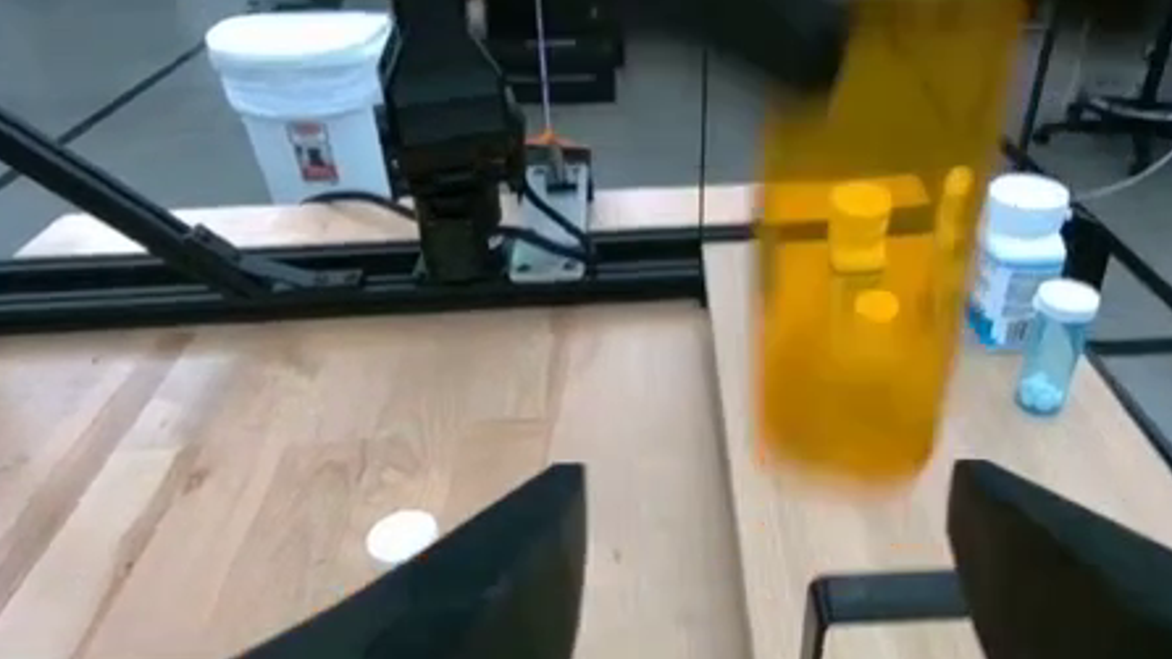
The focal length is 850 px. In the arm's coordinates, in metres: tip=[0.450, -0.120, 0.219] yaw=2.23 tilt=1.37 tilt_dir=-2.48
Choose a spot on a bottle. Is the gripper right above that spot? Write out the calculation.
Bottle: pixel (876, 240)
Going straight down, the gripper lands at: (766, 492)
Gap right in the picture ≈ 0.009 m
Gap up in the picture ≈ -0.006 m (measured in the arm's xy plane; from this camera angle, the point appears above the landing spot)
Picture right, in the arm's axes = (cos(yaw), sin(yaw)) = (cos(2.23), sin(2.23)) = (-0.612, 0.790)
Picture up, in the arm's axes = (-sin(yaw), cos(yaw)) = (-0.790, -0.612)
Move = gap right × picture right + gap up × picture up = 0.009 × (-0.612, 0.790) + (-0.006) × (-0.790, -0.612) = (-0.001, 0.011) m
New position = tip + move = (0.450, -0.120) + (-0.001, 0.011) = (0.449, -0.109) m
Distance to move = √((-0.001)² + 0.011²) = 0.011 m
Lined up (within 0.02 m)? 0.011 < 0.02, so yes
